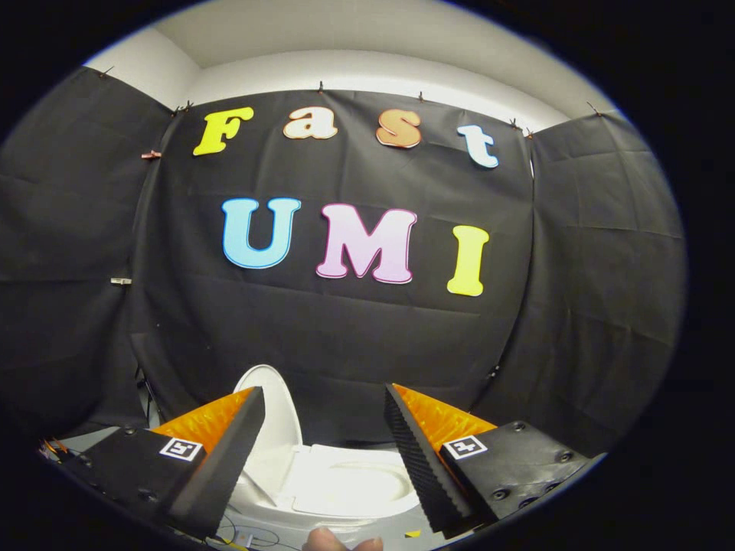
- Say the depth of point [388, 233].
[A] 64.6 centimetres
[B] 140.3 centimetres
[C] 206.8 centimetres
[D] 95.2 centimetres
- [D] 95.2 centimetres
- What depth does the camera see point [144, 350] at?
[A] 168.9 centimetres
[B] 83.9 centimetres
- [B] 83.9 centimetres
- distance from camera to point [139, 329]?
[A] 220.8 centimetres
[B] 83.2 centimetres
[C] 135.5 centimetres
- [B] 83.2 centimetres
